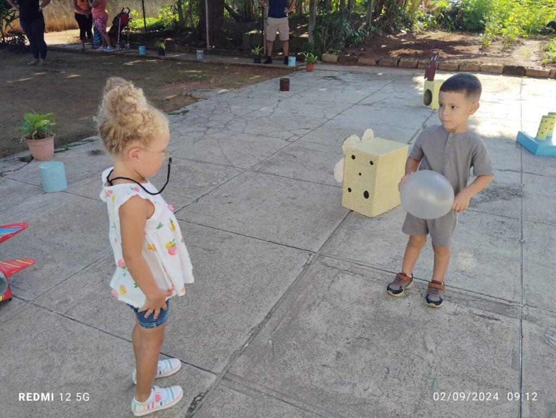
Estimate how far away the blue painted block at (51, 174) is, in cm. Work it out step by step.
Edge pixels: (53, 160), (53, 192)
Real size ~ 29.1 cm
Size in the image = 192 - 160 = 32 px
Focal length ~ 440 px
Depth = focal length * real size / size in the image = 440 * 29.1 / 32 = 400.1 cm
